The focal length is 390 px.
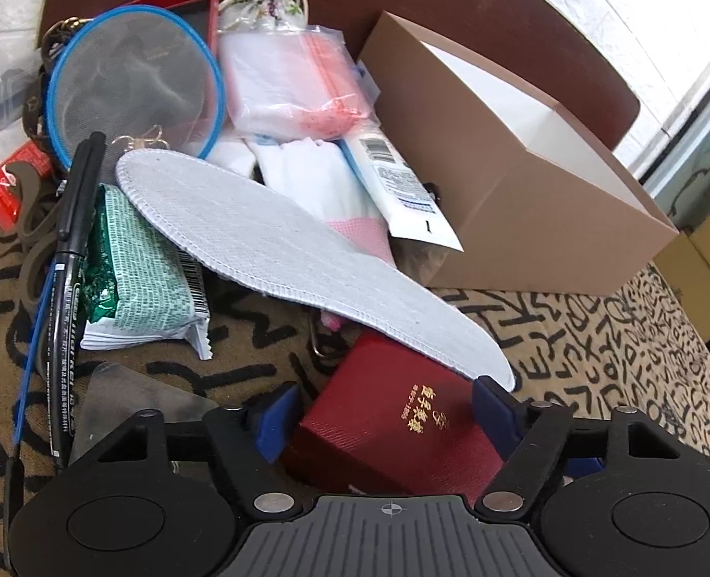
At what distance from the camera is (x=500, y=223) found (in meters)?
0.222

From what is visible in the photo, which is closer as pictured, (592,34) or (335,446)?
(335,446)

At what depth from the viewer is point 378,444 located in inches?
4.54

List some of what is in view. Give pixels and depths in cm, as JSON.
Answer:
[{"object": "insole", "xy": [290, 260], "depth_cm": 16.2}, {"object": "red box", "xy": [399, 427], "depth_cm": 12.2}]

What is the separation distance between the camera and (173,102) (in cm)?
16.2

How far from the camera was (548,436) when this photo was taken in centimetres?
7.6

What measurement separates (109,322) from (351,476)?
93 millimetres

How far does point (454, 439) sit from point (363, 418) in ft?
0.110

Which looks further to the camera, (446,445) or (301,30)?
(301,30)

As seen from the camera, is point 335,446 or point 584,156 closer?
point 335,446

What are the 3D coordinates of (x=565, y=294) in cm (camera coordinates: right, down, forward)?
(20.7, 0.5, 34.4)

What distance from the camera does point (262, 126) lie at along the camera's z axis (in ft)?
0.669

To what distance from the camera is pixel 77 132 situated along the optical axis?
13.0 cm

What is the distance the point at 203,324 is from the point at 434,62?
0.233m

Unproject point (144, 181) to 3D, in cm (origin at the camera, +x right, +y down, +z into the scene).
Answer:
(-8.4, -4.2, 13.4)

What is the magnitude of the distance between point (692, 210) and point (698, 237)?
0.120 m

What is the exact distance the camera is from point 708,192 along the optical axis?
35.92 inches

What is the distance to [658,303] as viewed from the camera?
488 mm
